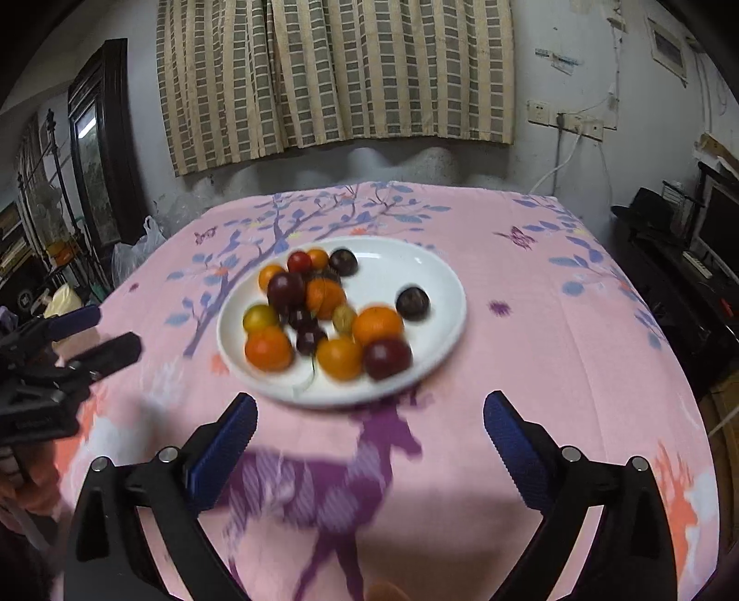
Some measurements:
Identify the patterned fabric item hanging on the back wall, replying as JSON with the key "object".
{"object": "curtain"}
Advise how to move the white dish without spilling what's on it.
Keep it level and move slowly.
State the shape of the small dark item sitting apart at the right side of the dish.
Round
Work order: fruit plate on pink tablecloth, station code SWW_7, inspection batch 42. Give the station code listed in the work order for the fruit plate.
SWW_7
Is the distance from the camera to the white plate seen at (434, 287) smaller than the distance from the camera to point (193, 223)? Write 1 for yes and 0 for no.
1
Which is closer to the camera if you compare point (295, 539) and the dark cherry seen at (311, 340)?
Point (295, 539).
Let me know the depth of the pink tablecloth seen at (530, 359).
23.1cm.
